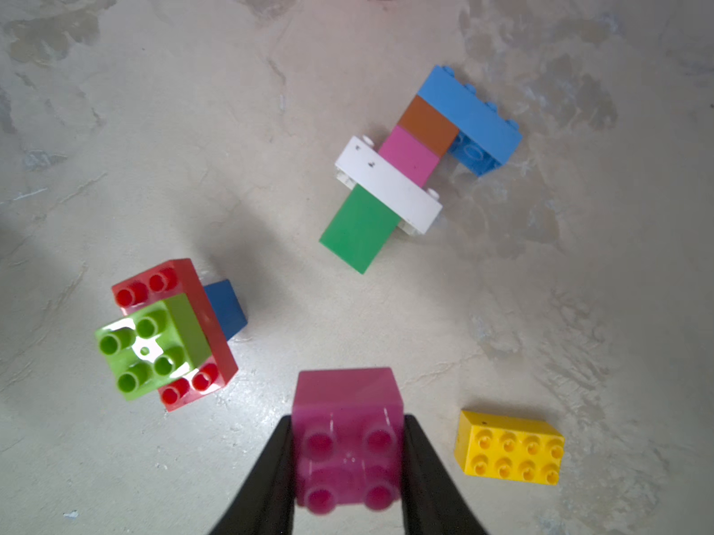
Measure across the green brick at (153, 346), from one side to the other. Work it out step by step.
True size ≈ 3.1 cm
Edges: (137, 311), (171, 382)
Apparent size = sqrt((171 - 137)^2 + (382 - 311)^2) = 79 px
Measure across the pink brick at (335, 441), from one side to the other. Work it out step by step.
True size ≈ 3.0 cm
Edges: (295, 443), (401, 438)
Apparent size = sqrt((401 - 295)^2 + (443 - 438)^2) = 106 px
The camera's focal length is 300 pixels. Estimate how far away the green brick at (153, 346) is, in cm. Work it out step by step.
Depth = focal length * true size / apparent size = 300 * 3.1 / 79 = 11.8 cm
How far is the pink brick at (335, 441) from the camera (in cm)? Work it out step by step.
Depth = focal length * true size / apparent size = 300 * 3.0 / 106 = 8.5 cm
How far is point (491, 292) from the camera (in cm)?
21.5
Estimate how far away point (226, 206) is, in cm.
20.2
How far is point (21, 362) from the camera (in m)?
0.201
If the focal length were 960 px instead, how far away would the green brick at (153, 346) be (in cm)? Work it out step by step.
Depth = focal length * true size / apparent size = 960 * 3.1 / 79 = 37.7 cm
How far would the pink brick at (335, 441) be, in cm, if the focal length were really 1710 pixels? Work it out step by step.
Depth = focal length * true size / apparent size = 1710 * 3.0 / 106 = 48.4 cm
